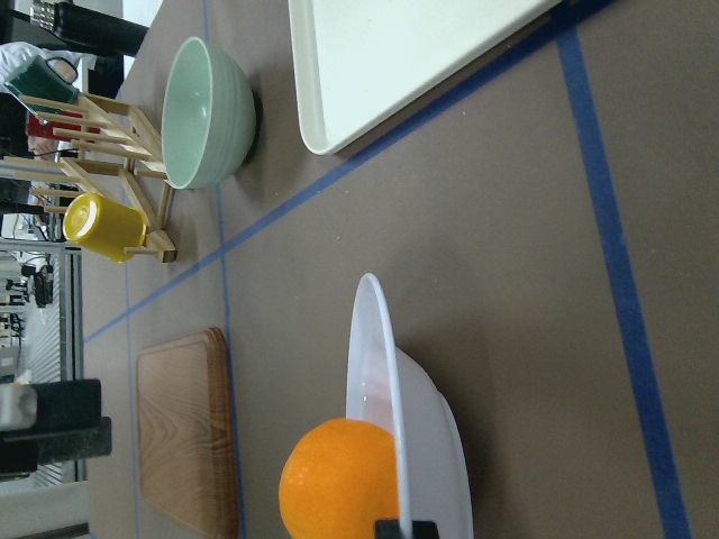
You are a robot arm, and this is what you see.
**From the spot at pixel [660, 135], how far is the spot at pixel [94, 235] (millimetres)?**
approx. 607 mm

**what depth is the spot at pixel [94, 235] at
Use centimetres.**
approx. 62.3 cm

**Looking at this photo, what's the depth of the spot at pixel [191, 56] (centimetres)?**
approx. 48.0 cm

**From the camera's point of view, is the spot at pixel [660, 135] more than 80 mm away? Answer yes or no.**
yes

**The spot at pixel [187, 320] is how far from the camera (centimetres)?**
approx. 62.2 cm

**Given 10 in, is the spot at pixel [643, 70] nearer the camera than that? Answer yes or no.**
yes

